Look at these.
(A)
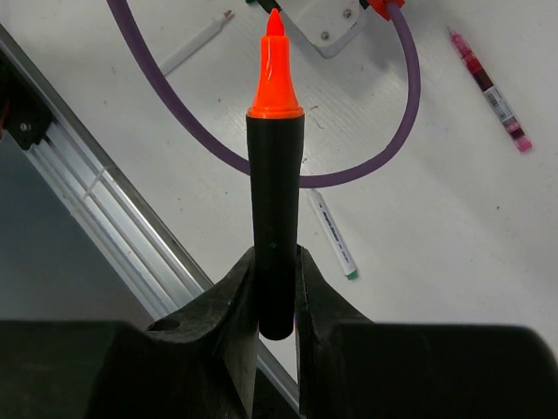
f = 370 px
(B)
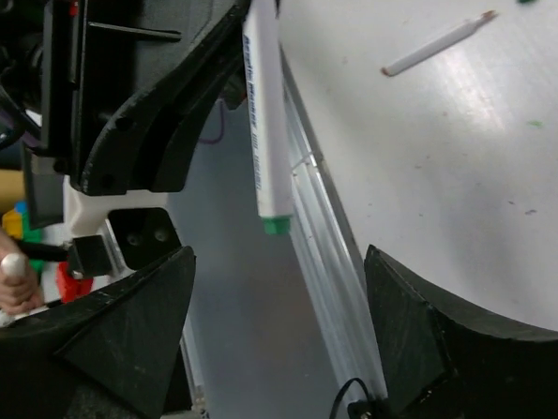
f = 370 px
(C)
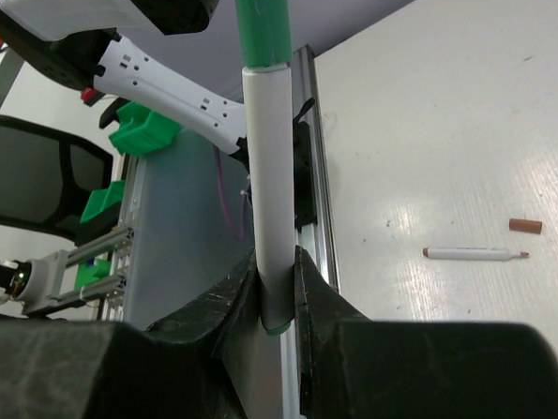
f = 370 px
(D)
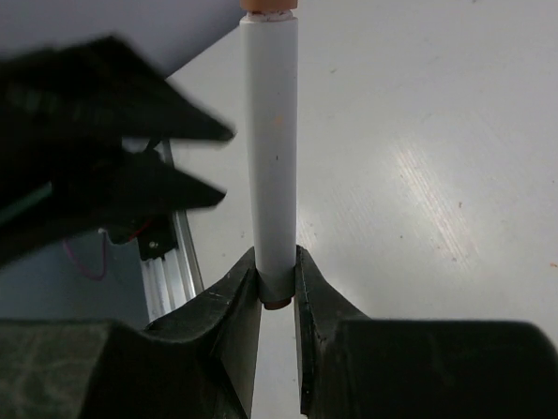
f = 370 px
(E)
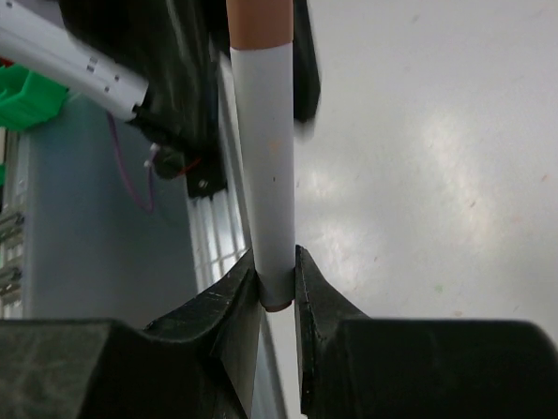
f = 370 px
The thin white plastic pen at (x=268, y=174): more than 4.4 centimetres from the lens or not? Yes
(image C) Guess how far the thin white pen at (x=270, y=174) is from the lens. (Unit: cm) Around 10.1 centimetres
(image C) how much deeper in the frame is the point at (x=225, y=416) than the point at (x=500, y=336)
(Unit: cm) Around 4.1 centimetres
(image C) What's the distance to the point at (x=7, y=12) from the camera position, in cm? Around 35.1 centimetres
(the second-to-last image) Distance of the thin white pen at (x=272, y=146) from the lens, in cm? Around 9.0 centimetres
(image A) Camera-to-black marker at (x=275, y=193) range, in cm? Around 10.9 centimetres
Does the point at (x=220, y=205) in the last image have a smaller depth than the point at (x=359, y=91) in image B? No
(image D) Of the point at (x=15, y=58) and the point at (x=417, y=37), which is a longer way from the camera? The point at (x=417, y=37)
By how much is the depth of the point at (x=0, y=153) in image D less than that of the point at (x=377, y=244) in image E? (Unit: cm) 27.4 centimetres
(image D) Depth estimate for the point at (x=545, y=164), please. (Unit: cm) Around 39.0 centimetres
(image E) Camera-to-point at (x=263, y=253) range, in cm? Around 11.4 centimetres
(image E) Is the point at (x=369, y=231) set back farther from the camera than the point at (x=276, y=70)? Yes
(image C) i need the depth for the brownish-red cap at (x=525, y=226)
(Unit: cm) Around 39.7 centimetres
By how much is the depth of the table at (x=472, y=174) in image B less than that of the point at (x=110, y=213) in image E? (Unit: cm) 35.3 centimetres
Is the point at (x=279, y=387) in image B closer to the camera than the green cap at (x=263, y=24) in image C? No
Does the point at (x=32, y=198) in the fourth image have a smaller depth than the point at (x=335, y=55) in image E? Yes
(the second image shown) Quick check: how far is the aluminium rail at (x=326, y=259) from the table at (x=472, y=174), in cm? Around 20.8 centimetres
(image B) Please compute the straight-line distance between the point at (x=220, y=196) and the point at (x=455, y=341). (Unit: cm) Around 63.6 centimetres
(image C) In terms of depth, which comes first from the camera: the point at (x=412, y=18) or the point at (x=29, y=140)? The point at (x=412, y=18)
